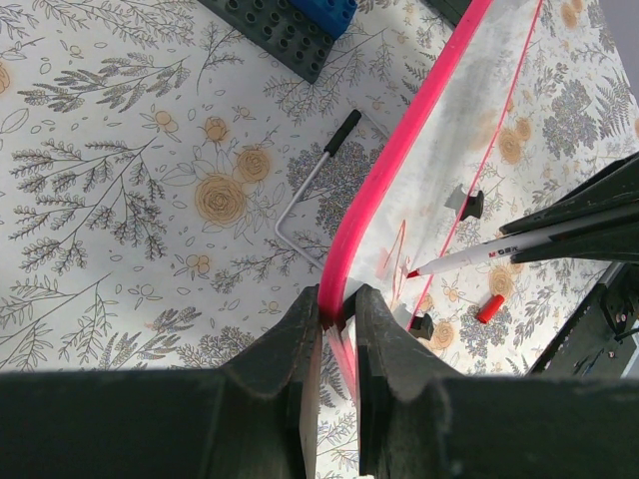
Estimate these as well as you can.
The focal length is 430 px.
Query: On a round trip from its current spot to the red cap @ (483, 316) and back, does the gripper's return leg head left in the camera view?
Result: Yes.
Query: To centre the red cap @ (483, 316) in the photo, should the red cap @ (483, 316) be slid right or left, as seen from the camera?
Result: Left.
